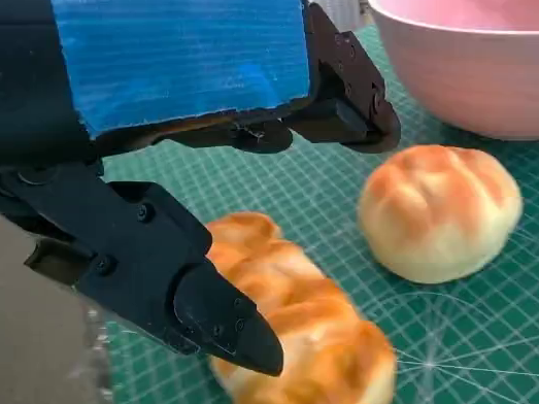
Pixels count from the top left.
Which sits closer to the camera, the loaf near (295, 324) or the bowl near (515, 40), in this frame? the loaf
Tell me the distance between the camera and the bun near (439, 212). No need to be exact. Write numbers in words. seven inches
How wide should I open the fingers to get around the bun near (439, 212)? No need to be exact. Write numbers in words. three inches
